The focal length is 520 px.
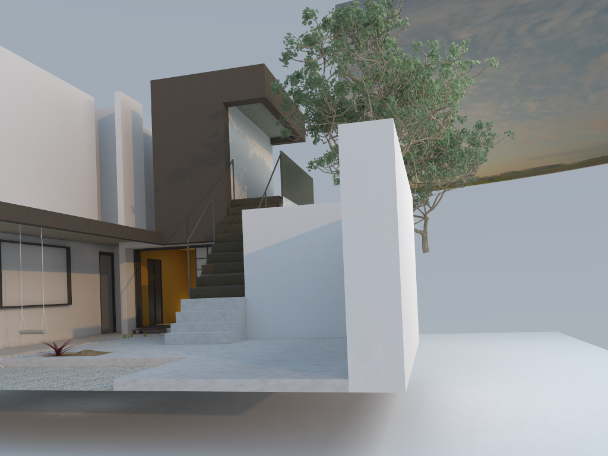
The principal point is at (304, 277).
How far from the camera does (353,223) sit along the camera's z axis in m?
4.59

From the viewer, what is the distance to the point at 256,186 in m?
13.5

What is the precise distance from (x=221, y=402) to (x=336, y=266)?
2895 millimetres

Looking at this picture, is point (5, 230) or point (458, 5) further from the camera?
point (458, 5)

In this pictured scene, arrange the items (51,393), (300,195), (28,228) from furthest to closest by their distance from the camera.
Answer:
(300,195)
(28,228)
(51,393)

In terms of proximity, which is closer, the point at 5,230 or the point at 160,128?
the point at 5,230

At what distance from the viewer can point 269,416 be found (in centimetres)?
652

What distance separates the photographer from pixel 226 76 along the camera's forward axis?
37.8ft

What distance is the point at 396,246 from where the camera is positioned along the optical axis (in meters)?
4.50

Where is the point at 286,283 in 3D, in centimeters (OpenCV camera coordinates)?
(-30, 10, 891)

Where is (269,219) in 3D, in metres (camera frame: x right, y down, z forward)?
(-0.59, -1.00, 9.00)

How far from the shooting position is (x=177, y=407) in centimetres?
730

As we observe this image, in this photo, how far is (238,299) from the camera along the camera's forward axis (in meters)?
8.94

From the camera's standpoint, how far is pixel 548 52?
19.2 m

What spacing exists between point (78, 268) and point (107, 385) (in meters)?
7.35

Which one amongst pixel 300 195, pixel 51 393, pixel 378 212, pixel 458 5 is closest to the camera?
pixel 378 212

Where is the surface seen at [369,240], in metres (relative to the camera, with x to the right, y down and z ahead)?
(0.57, -0.32, 4.56)

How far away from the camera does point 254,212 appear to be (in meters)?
9.07

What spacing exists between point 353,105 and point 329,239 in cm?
310

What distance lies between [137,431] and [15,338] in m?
5.48

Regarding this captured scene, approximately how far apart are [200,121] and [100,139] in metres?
3.53

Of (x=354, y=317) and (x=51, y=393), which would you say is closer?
(x=354, y=317)

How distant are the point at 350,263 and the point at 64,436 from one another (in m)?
3.93
